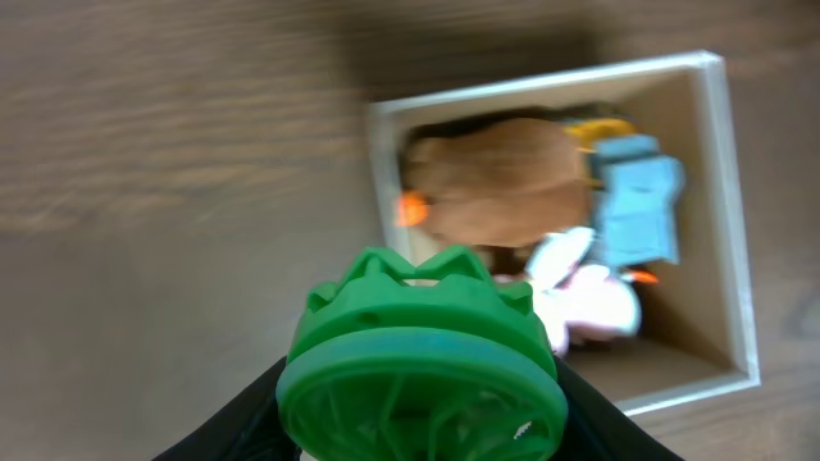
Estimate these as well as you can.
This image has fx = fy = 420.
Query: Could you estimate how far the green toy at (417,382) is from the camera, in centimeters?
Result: 6.6 centimeters.
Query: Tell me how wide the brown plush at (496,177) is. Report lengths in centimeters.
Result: 9.3 centimeters.
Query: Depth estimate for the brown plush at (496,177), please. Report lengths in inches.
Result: 9.2 inches.
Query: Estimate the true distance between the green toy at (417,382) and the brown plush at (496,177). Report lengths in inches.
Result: 7.2 inches.
